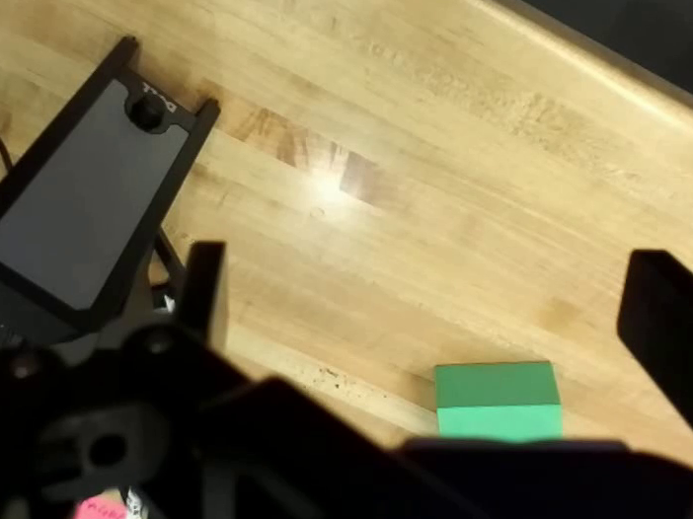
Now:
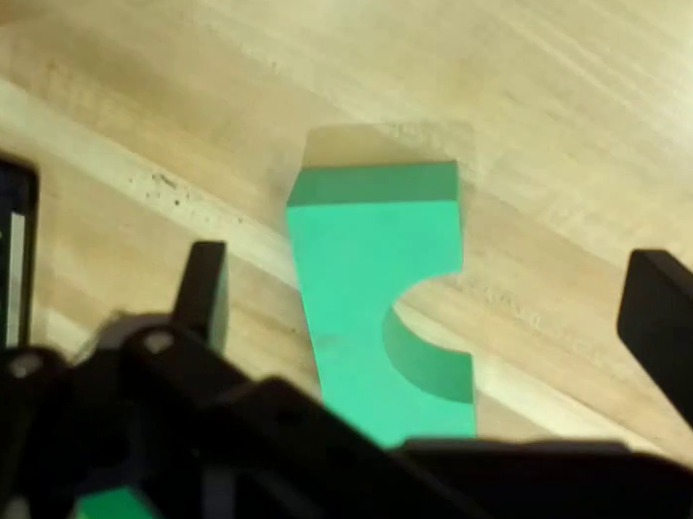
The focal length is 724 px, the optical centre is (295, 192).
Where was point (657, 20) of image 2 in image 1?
hidden
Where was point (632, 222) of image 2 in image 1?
hidden
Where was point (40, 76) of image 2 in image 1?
[239, 309]
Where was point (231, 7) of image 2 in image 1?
[392, 271]
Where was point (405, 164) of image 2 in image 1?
[512, 362]
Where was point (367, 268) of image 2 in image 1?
hidden
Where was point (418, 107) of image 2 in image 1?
[524, 329]
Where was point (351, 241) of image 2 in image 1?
[482, 425]
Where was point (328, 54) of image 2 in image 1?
[461, 299]
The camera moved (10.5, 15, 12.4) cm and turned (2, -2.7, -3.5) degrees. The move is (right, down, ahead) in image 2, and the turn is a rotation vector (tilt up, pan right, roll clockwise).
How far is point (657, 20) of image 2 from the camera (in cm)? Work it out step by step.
Match in image 1: hidden, so can't triangulate
Estimated depth ≈ 28.2 cm
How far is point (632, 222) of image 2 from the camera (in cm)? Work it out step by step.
Match in image 1: hidden, so can't triangulate
Estimated depth ≈ 32.7 cm
